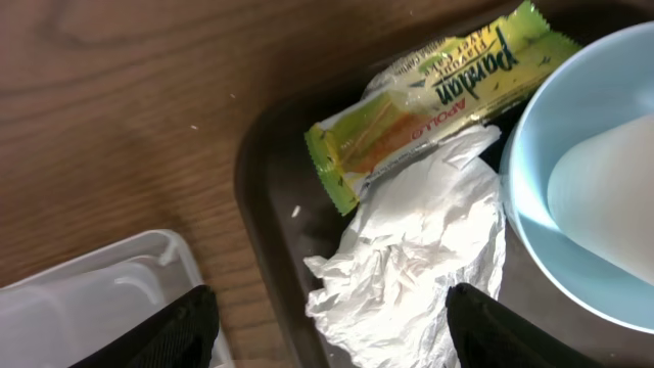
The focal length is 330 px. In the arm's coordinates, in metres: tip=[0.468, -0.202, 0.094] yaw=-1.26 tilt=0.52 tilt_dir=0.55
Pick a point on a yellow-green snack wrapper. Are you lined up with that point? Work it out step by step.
Yellow-green snack wrapper: pixel (457, 81)
Spot straight below the gripper: (343, 263)
Offset right in the picture ≈ 0.056 m
Offset up in the picture ≈ 0.091 m
Picture right, in the arm's axes = (cos(yaw), sin(yaw)) = (cos(-1.26), sin(-1.26)) = (0.306, -0.952)
Picture up, in the arm's axes = (-sin(yaw), cos(yaw)) = (0.952, 0.306)
Move = offset right × picture right + offset up × picture up = 0.056 × (0.306, -0.952) + 0.091 × (0.952, 0.306) = (0.104, -0.025) m
Goal = tip + move = (0.468, -0.202) + (0.104, -0.025) = (0.572, -0.227) m
Length of the move = √(0.104² + (-0.025)²) = 0.107 m
Lined up (within 0.02 m)? 0.107 ≥ 0.02, so no
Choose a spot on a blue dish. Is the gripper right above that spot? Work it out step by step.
Blue dish: pixel (559, 124)
Spot straight below the gripper: (343, 263)
Offset right in the picture ≈ 0.105 m
Offset up in the picture ≈ 0.068 m
Picture right, in the arm's axes = (cos(yaw), sin(yaw)) = (cos(-1.26), sin(-1.26)) = (0.306, -0.952)
Picture up, in the arm's axes = (-sin(yaw), cos(yaw)) = (0.952, 0.306)
Move = offset right × picture right + offset up × picture up = 0.105 × (0.306, -0.952) + 0.068 × (0.952, 0.306) = (0.097, -0.079) m
Goal = tip + move = (0.468, -0.202) + (0.097, -0.079) = (0.565, -0.281) m
Length of the move = √(0.097² + (-0.079)²) = 0.125 m
Lined up (within 0.02 m)? 0.125 ≥ 0.02, so no
